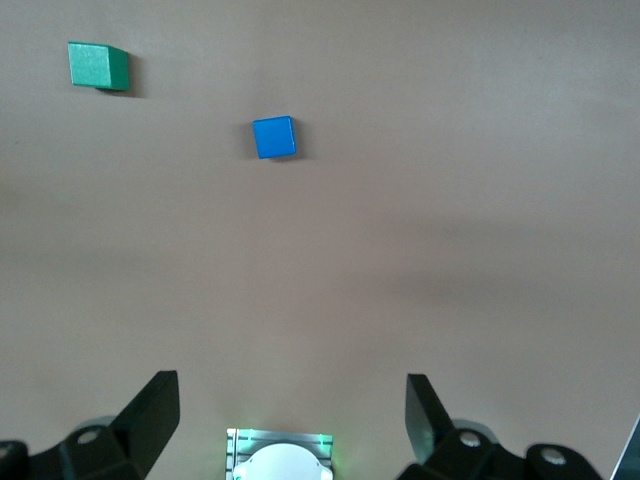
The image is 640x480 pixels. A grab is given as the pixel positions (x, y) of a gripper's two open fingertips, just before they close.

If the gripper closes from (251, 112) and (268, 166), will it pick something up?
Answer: Yes

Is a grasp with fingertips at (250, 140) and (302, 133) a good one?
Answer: Yes

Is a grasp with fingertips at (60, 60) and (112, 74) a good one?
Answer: No

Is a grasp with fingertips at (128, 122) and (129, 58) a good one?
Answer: No

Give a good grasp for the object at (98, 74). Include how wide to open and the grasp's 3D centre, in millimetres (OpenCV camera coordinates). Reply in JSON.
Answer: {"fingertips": [[95, 38], [105, 98]], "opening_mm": 71, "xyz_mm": [-288, -224, 497]}

